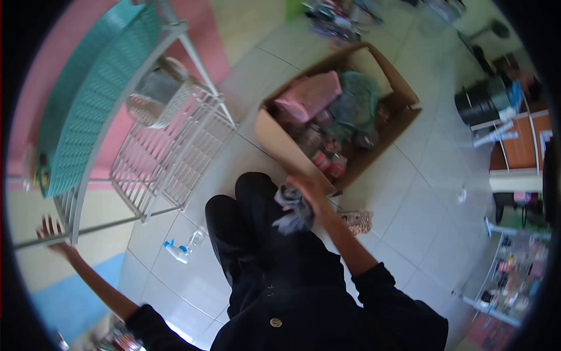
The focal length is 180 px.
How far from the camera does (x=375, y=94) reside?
505 millimetres

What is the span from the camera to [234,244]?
475 mm

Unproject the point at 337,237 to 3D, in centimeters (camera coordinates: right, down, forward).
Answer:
(10.6, 10.7, 32.1)

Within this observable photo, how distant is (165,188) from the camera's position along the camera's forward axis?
2.044 ft

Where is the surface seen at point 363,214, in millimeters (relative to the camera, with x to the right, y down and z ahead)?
(341, 136, 693)

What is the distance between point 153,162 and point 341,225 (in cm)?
48.0

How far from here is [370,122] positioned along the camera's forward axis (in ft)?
1.764

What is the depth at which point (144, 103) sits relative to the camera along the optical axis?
344 mm

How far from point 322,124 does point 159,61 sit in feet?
1.752

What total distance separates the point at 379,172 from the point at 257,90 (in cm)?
65.2

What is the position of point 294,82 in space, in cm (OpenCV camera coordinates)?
(4.0, -31.2, 50.7)

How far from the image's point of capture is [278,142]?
0.506 meters

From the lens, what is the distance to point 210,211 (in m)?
0.562

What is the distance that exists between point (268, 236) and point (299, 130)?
1.121ft

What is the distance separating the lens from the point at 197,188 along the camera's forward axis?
0.647 meters

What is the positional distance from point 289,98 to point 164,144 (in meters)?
0.364

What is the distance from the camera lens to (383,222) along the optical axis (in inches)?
28.52

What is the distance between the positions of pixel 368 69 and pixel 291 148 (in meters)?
0.454
